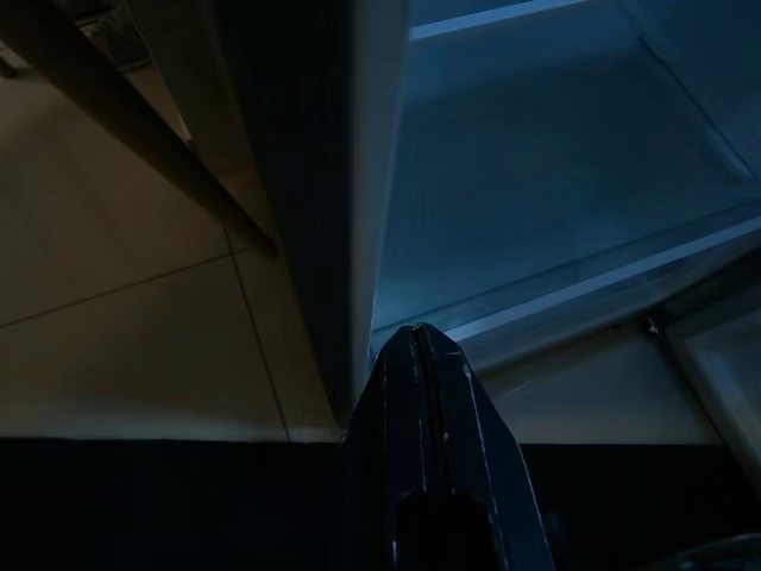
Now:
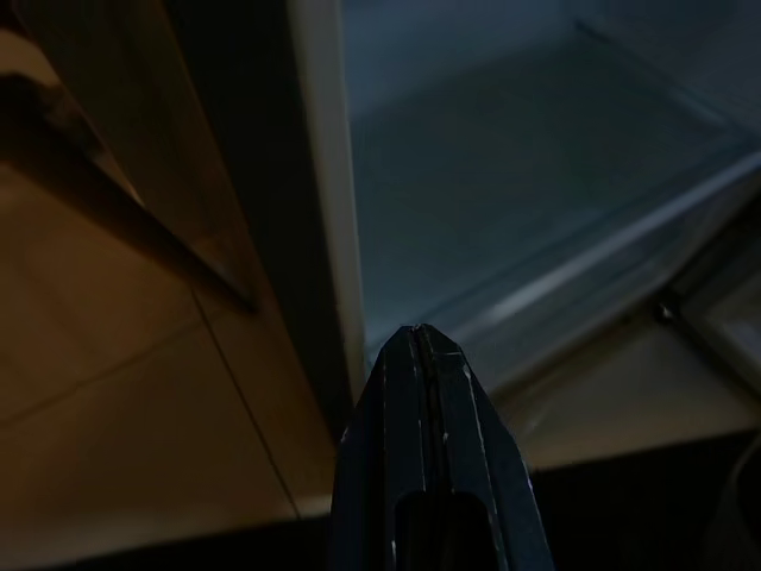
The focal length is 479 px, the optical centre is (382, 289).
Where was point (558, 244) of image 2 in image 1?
[561, 267]
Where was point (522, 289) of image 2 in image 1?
[519, 303]
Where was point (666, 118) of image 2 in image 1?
[697, 159]
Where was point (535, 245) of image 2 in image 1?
[541, 264]
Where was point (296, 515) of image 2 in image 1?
[287, 437]
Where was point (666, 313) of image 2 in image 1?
[653, 329]
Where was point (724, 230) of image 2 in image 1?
[724, 269]
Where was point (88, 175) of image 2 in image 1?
[153, 124]
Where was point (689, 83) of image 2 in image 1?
[728, 129]
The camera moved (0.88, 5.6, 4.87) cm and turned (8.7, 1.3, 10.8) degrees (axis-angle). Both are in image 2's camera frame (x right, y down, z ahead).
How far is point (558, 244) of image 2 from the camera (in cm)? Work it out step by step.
Match in image 1: (561, 267)
Lens distortion: small
With the camera's turn undone = (561, 267) rotated by (-8.7, -1.3, -10.8) degrees = (548, 307)
Shift in y = 307 - 244 = 63 px
Pixels from centre = 307 - 289 = 18 px
Depth = (focal length * move down - pixels from centre * move ahead) / shift = (479 * 5.6 - 18 * 4.87) / 63 = (2682.4 - 87.66) / 63 = 2594.74 / 63 = 41.2 cm
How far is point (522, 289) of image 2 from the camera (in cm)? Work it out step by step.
Match in image 1: (519, 303)
Lens distortion: small
With the camera's turn undone = (519, 303) rotated by (-8.7, -1.3, -10.8) degrees = (516, 351)
Shift in y = 351 - 289 = 62 px
Pixels from centre = 351 - 289 = 62 px
Depth = (focal length * move down - pixels from centre * move ahead) / shift = (479 * 5.6 - 62 * 4.87) / 62 = (2682.4 - 301.94) / 62 = 2380.46 / 62 = 38.4 cm
